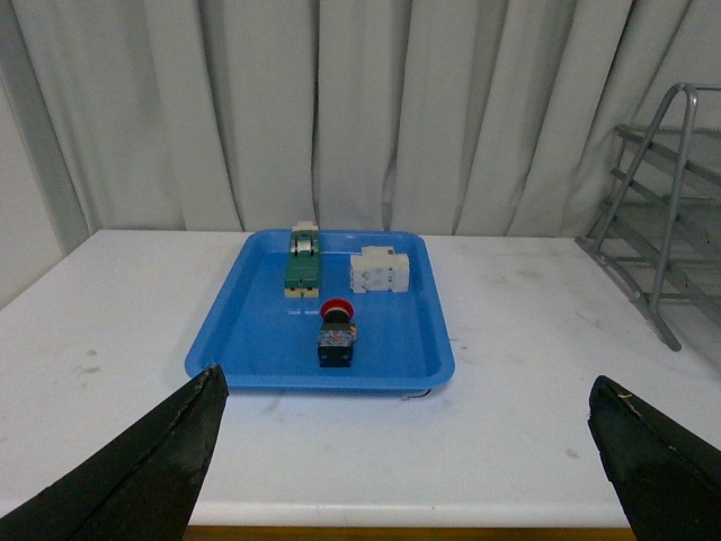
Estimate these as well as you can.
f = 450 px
Identify whichever of the point at (362, 225) and the point at (96, 372) lies farther from the camera.
(A) the point at (362, 225)
(B) the point at (96, 372)
Answer: A
What distance is the point at (238, 56) from the camera at?
(A) 101 cm
(B) 59 cm
Answer: B
Find the distance between the point at (311, 177) and the camera.
(A) 41 cm
(B) 24 cm
(C) 69 cm
Answer: C
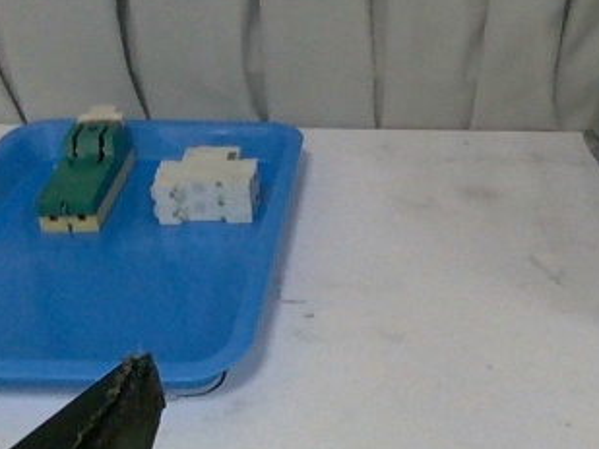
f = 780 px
Identify whichever of the point at (37, 254) and the point at (454, 442) lies farther from the camera.
(A) the point at (454, 442)
(B) the point at (37, 254)
Answer: B
What distance is the point at (278, 95) from the camera at?
(A) 74 cm
(B) 42 cm
(C) 24 cm
Answer: A
Find the distance between the point at (301, 233) and the camera.
(A) 36 cm
(B) 102 cm
(C) 61 cm
(D) 172 cm
Answer: C
